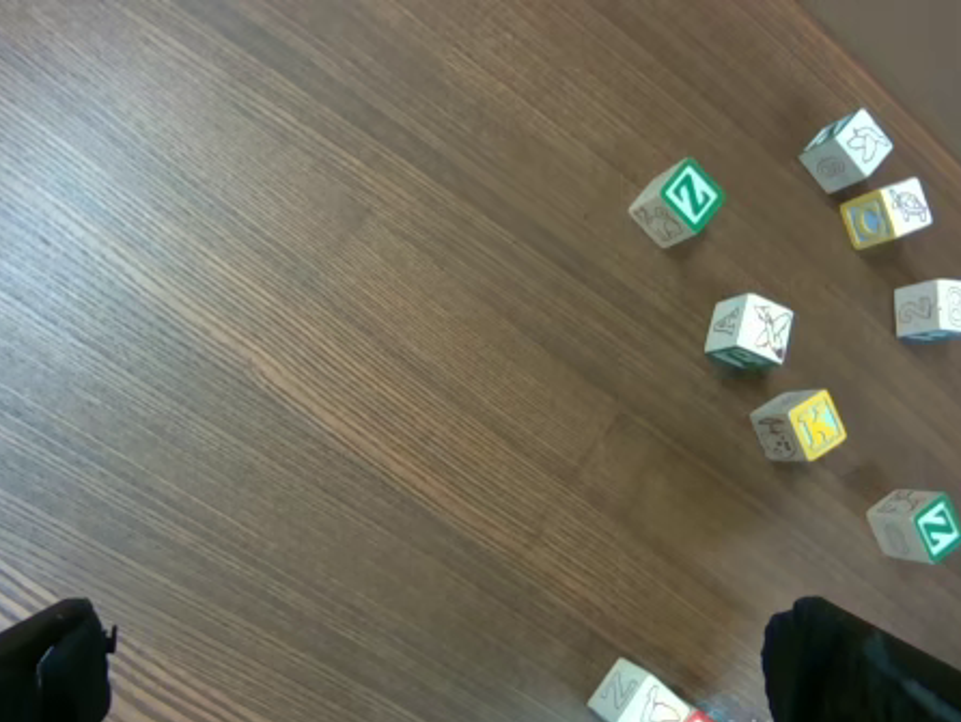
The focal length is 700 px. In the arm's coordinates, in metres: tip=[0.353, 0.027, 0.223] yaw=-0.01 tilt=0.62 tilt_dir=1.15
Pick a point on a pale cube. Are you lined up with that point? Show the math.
Pale cube: pixel (912, 518)
Going straight down, the gripper lands at: (303, 515)
Gap right in the picture ≈ 0.329 m
Gap up in the picture ≈ -0.003 m
Picture right, in the arm's axes = (cos(yaw), sin(yaw)) = (cos(-0.01), sin(-0.01)) = (1.000, -0.010)
Picture up, in the arm's axes = (-sin(yaw), cos(yaw)) = (0.010, 1.000)
Move = gap right × picture right + gap up × picture up = 0.329 × (1.000, -0.010) + (-0.003) × (0.010, 1.000) = (0.329, -0.006) m
Target = tip + move = (0.353, 0.027) + (0.329, -0.006) = (0.682, 0.021) m
Length of the move = √(0.329² + (-0.006)²) = 0.329 m
Lined up (within 0.02 m)? 0.329 ≥ 0.02, so no
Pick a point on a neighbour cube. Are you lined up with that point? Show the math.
Neighbour cube: pixel (845, 151)
Going straight down, the gripper lands at: (303, 515)
Gap right in the picture ≈ 0.292 m
Gap up in the picture ≈ 0.202 m
Picture right, in the arm's axes = (cos(yaw), sin(yaw)) = (cos(-0.01), sin(-0.01)) = (1.000, -0.010)
Picture up, in the arm's axes = (-sin(yaw), cos(yaw)) = (0.010, 1.000)
Move = gap right × picture right + gap up × picture up = 0.292 × (1.000, -0.010) + 0.202 × (0.010, 1.000) = (0.294, 0.199) m
Target = tip + move = (0.353, 0.027) + (0.294, 0.199) = (0.647, 0.226) m
Length of the move = √(0.294² + 0.199²) = 0.355 m
Lined up (within 0.02 m)? 0.355 ≥ 0.02, so no
